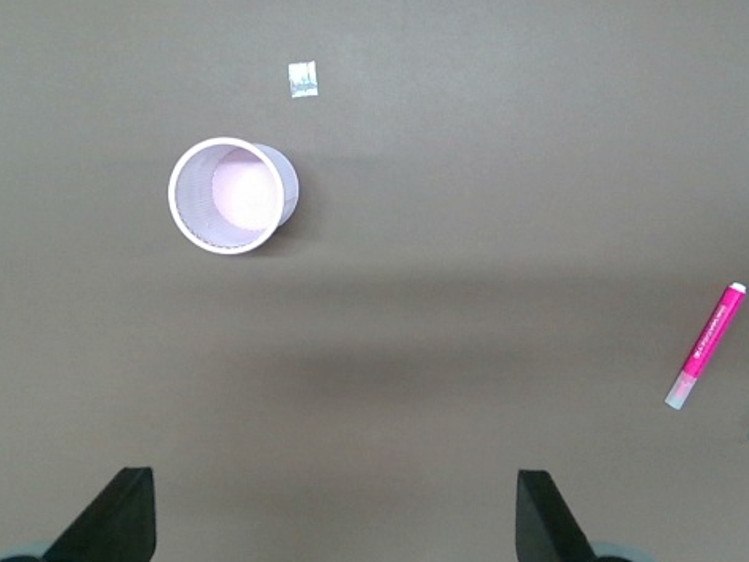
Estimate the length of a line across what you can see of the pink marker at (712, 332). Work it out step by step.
True span ≈ 13.1 cm
Endpoints: (672, 405), (740, 284)
Span in pixels = √((740 - 672)² + (405 - 284)²) = 139 px
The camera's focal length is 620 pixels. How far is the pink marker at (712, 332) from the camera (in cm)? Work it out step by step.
Depth = focal length × true span / span in pixels = 620 × 13.1 / 139 = 58.4 cm
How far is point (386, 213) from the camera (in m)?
0.57
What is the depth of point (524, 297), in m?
0.58
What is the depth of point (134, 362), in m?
0.60
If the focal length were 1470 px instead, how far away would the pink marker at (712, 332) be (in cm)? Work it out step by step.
Depth = focal length × true span / span in pixels = 1470 × 13.1 / 139 = 138.5 cm
